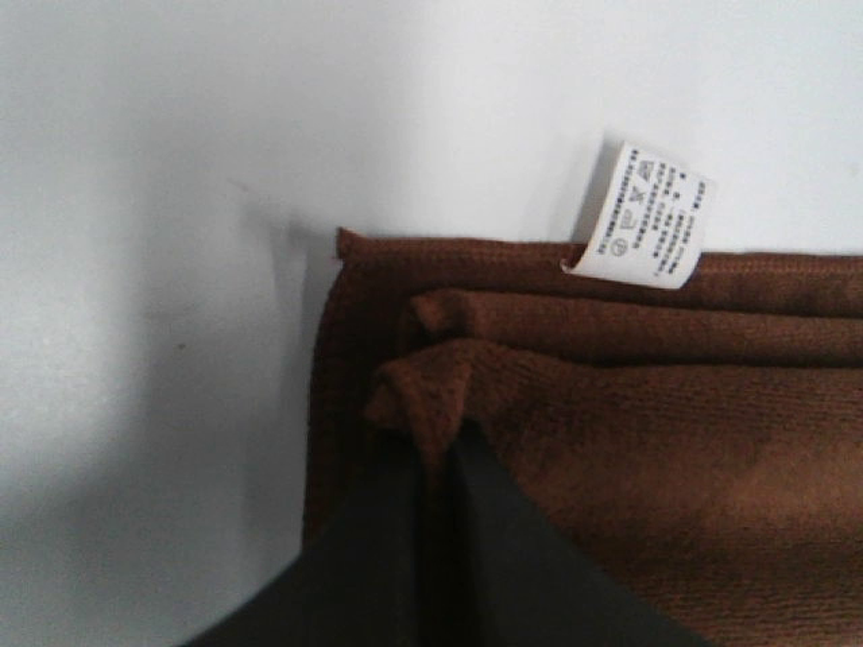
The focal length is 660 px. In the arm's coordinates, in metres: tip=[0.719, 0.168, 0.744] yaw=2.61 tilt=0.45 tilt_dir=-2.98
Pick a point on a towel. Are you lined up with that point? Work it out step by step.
Towel: pixel (649, 405)
Going straight down, the gripper lands at: (404, 447)
Gap right in the picture ≈ 0.043 m
Gap up in the picture ≈ 0.010 m
Picture right, in the arm's axes = (cos(yaw), sin(yaw)) = (cos(2.61), sin(2.61)) = (-0.862, 0.507)
Picture up, in the arm's axes = (-sin(yaw), cos(yaw)) = (-0.507, -0.862)
Move = gap right * picture right + gap up * picture up = 0.043 * (-0.862, 0.507) + 0.010 * (-0.507, -0.862) = (-0.042, 0.013) m
New position = tip + move = (0.719, 0.168) + (-0.042, 0.013) = (0.677, 0.181) m
Length of the move = sqrt((-0.042)^2 + 0.013^2) = 0.044 m
Lined up (within 0.02 m)? 0.044 >= 0.02, so no
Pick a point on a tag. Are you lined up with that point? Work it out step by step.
Tag: pixel (639, 217)
Going straight down, the gripper lands at: (404, 447)
Gap right in the picture ≈ 0.048 m
Gap up in the picture ≈ 0.047 m
Picture right, in the arm's axes = (cos(yaw), sin(yaw)) = (cos(2.61), sin(2.61)) = (-0.862, 0.507)
Picture up, in the arm's axes = (-sin(yaw), cos(yaw)) = (-0.507, -0.862)
Move = gap right * picture right + gap up * picture up = 0.048 * (-0.862, 0.507) + 0.047 * (-0.507, -0.862) = (-0.065, -0.016) m
New position = tip + move = (0.719, 0.168) + (-0.065, -0.016) = (0.654, 0.152) m
Length of the move = sqrt((-0.065)^2 + (-0.016)^2) = 0.067 m
Lined up (within 0.02 m)? 0.067 >= 0.02, so no
